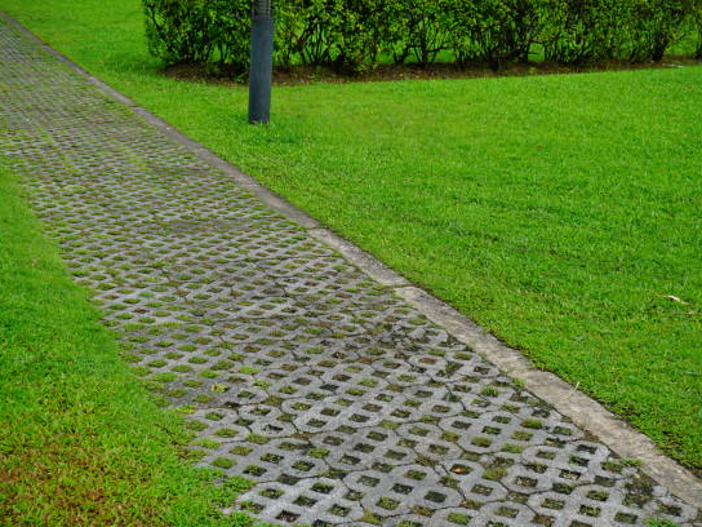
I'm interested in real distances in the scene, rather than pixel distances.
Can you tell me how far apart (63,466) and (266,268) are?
2.87 meters

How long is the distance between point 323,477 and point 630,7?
14.9m

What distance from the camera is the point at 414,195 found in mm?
8390

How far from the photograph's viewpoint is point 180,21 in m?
14.7

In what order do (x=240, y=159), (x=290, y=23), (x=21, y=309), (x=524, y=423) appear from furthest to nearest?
(x=290, y=23)
(x=240, y=159)
(x=21, y=309)
(x=524, y=423)

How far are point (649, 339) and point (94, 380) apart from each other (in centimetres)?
325

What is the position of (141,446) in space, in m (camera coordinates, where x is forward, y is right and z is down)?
(4.10, -0.96, 0.84)

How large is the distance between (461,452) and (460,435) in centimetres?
15

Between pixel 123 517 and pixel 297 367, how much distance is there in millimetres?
1604

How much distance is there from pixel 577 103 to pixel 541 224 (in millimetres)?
5839

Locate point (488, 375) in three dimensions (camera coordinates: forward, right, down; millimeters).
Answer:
(4996, 771, 626)

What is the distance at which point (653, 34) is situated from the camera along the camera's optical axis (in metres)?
17.3

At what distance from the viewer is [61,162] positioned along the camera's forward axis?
9.42m

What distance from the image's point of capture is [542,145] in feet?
34.4

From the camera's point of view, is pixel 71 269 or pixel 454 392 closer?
pixel 454 392

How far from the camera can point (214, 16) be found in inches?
555

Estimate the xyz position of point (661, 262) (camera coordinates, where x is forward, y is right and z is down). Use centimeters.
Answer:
(671, 234, 0)

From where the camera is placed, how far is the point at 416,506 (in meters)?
3.78

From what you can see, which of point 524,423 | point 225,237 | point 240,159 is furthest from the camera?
point 240,159

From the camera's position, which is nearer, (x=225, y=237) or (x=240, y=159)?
(x=225, y=237)

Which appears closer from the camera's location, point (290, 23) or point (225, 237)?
point (225, 237)

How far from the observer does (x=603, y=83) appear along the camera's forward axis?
14569 millimetres

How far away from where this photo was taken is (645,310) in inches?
230
